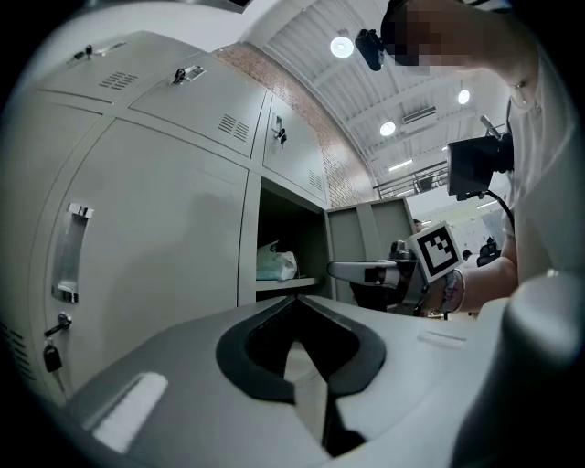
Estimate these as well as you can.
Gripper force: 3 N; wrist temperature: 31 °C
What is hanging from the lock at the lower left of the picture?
A key
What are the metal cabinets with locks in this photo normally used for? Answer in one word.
Storage
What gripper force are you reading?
3 N
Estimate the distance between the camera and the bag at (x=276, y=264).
31.3 centimeters
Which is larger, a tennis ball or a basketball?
A basketball is larger than a tennis ball.
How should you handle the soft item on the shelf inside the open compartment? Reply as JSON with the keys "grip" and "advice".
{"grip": "gentle", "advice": "Close the jaws softly around it and lift it clear of the shelf edge before pulling it out."}
